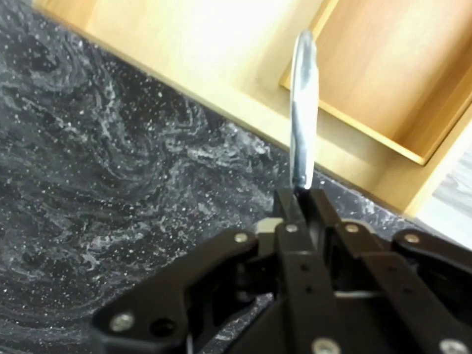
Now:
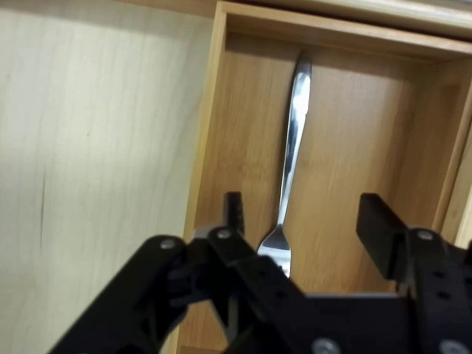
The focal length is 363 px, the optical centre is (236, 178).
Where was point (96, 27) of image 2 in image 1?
out of view
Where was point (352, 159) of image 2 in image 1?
out of view
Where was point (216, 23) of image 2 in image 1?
out of view
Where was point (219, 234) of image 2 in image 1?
on the gripper
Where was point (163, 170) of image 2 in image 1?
out of view
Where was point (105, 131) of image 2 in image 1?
out of view
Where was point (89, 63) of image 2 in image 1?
out of view
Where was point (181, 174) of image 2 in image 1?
out of view
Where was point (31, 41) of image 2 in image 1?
out of view
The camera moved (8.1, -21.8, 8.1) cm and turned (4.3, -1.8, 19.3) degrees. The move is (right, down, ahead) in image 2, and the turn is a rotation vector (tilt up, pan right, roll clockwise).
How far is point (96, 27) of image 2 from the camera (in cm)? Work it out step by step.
Same point in image 1: out of view, so can't triangulate
Depth by eye ≈ 25.4 cm
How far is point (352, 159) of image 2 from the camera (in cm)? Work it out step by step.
Same point in image 1: out of view, so can't triangulate
Depth by eye ≈ 26.7 cm
